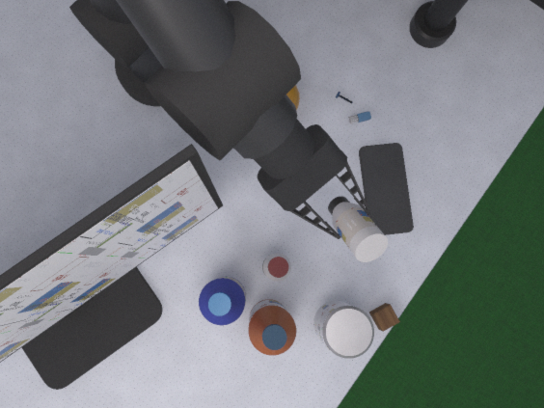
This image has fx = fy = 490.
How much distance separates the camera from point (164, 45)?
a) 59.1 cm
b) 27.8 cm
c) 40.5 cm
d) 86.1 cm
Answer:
c) 40.5 cm
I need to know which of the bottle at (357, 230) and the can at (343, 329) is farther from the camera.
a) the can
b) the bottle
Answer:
a) the can
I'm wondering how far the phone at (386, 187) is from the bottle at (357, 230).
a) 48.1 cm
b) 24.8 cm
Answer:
b) 24.8 cm
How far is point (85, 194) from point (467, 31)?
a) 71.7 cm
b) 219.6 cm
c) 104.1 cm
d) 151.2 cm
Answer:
a) 71.7 cm
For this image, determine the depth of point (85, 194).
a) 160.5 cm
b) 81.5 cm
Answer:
b) 81.5 cm
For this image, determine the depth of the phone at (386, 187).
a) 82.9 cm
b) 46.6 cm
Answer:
a) 82.9 cm
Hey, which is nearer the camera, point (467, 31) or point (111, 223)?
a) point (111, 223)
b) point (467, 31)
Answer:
a) point (111, 223)
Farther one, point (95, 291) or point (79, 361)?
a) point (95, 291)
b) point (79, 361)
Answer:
b) point (79, 361)
